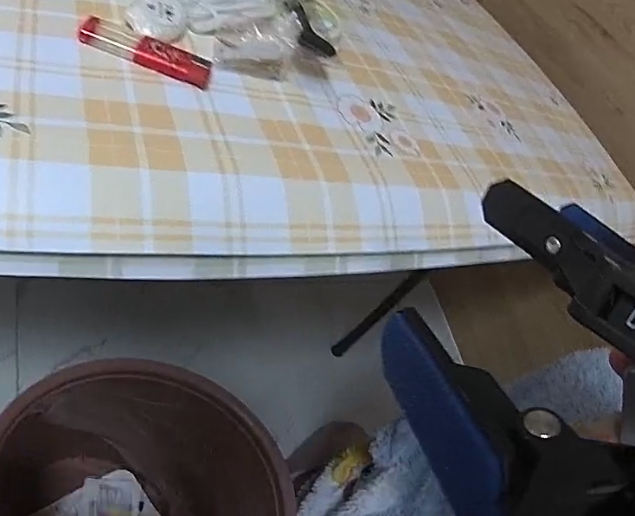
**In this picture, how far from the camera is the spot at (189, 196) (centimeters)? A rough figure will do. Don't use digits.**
Twenty-five centimetres.

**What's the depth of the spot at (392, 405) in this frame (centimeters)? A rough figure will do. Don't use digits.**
Eighty-nine centimetres.

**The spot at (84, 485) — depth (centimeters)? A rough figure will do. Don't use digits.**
Fifty-four centimetres.

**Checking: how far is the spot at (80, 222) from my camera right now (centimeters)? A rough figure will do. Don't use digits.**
Twenty-two centimetres.

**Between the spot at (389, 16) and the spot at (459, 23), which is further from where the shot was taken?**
The spot at (459, 23).

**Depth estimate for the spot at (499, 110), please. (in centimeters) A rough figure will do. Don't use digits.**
Fifty-two centimetres.

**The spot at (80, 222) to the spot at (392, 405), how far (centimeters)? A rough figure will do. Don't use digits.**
Seventy-six centimetres.

